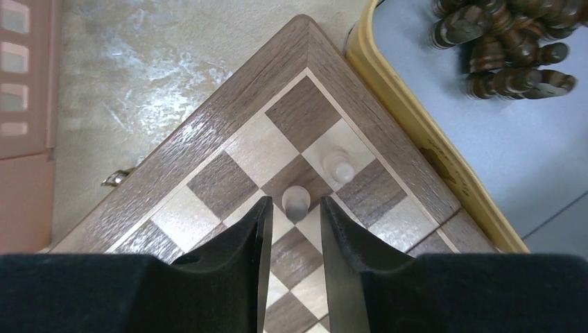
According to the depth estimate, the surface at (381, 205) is 17.6 centimetres from the camera.
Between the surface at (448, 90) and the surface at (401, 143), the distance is 5.4 centimetres.
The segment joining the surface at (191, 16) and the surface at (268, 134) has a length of 8.7 centimetres.
